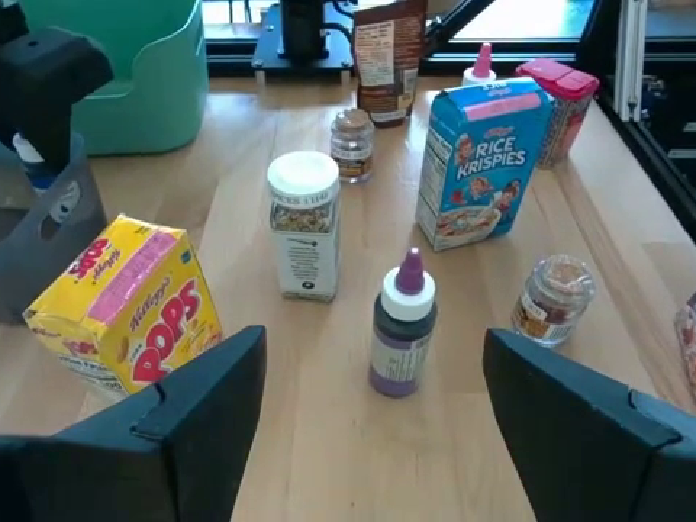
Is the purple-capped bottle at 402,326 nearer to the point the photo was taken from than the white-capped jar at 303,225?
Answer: yes
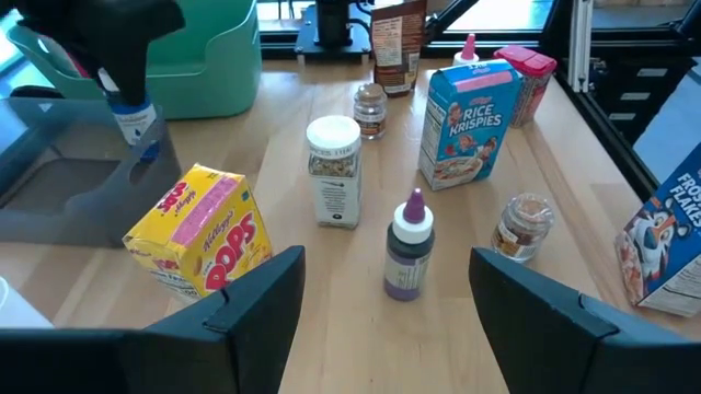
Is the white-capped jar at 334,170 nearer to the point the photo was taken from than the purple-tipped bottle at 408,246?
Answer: no
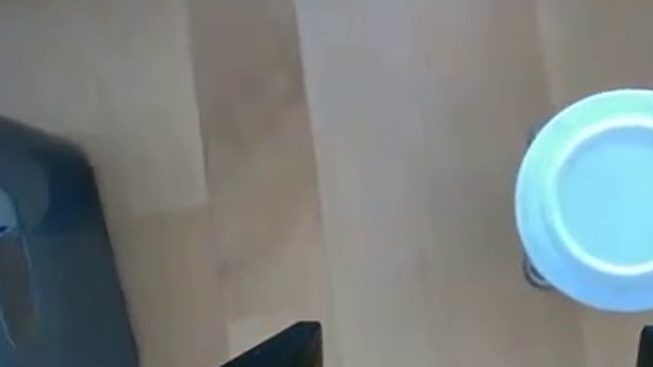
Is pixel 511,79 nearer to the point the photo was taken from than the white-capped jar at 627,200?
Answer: no
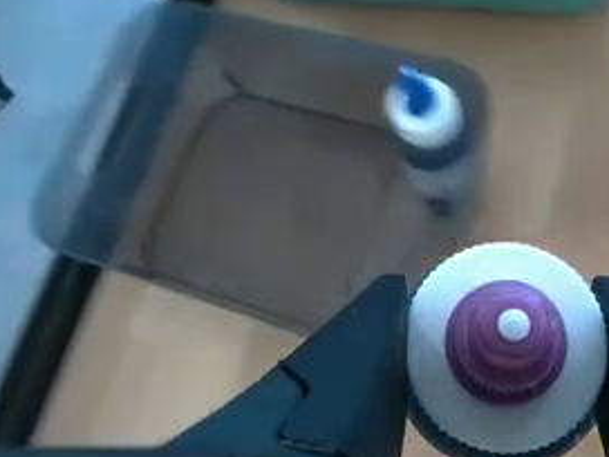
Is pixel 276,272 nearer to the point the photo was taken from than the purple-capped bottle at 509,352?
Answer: no
